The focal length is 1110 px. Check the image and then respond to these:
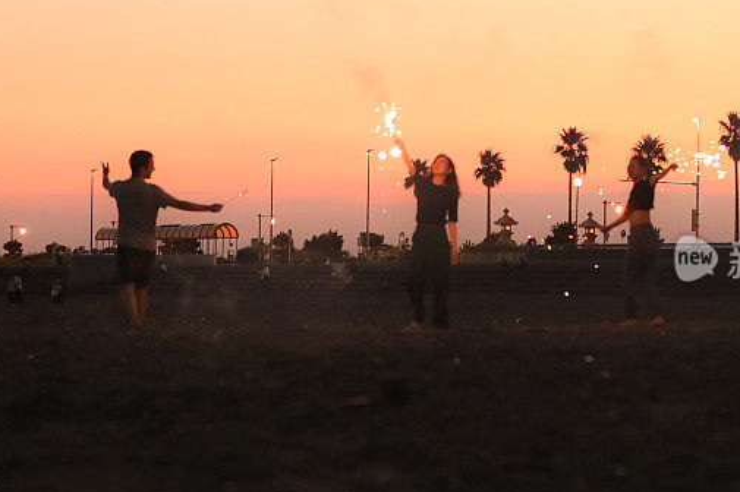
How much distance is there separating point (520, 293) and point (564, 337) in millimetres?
27843

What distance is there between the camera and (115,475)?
4.98m

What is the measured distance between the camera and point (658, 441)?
529cm

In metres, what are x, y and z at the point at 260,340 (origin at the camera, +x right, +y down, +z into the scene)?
(-0.94, 0.81, 9.60)

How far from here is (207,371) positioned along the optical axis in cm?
750

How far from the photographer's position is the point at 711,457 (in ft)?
16.3

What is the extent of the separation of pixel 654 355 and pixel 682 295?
25.5m

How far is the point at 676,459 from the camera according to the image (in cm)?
496

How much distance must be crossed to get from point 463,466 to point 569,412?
3.98 ft

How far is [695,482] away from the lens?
15.0 feet

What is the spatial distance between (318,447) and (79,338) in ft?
16.0

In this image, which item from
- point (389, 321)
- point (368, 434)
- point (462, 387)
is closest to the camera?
point (368, 434)

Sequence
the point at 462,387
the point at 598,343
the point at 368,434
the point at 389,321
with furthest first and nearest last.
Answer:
1. the point at 389,321
2. the point at 598,343
3. the point at 462,387
4. the point at 368,434

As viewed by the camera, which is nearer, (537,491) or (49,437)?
(537,491)

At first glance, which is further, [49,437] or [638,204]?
[638,204]

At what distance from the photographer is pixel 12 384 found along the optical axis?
23.5 ft

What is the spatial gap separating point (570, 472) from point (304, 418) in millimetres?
1756

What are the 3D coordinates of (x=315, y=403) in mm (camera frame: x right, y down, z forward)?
(-311, 907, 6398)

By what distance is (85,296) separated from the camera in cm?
4000

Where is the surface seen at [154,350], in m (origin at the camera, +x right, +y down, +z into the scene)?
(-1.67, 0.81, 8.66)

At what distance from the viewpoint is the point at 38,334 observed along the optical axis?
34.3ft

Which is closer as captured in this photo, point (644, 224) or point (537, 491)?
point (537, 491)

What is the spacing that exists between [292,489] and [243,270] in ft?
156
